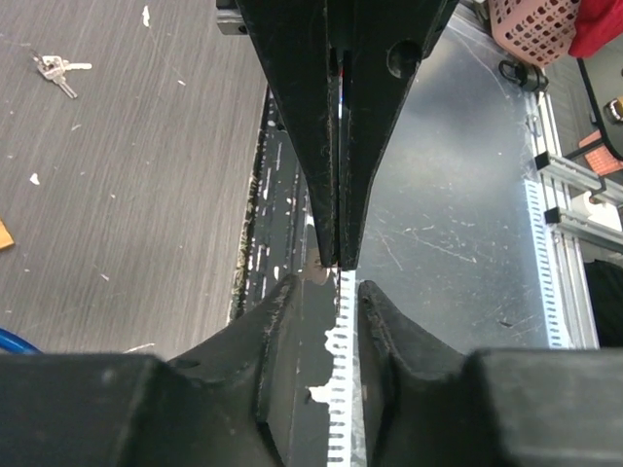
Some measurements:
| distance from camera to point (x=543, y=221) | 70cm |
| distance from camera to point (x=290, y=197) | 49cm |
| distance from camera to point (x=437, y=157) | 63cm |
